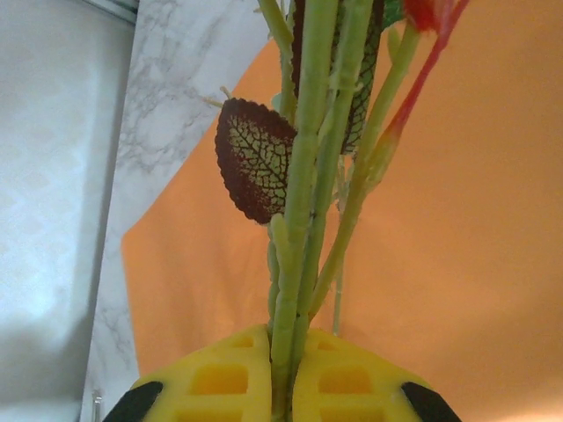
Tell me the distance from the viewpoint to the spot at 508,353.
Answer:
5.7 in.
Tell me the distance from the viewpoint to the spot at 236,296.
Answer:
10.9 in.
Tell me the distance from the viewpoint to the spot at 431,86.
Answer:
7.0 in.
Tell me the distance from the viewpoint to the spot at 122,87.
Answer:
21.9 in.
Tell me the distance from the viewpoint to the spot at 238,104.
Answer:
2.8 in.
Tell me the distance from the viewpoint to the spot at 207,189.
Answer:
12.5 in.
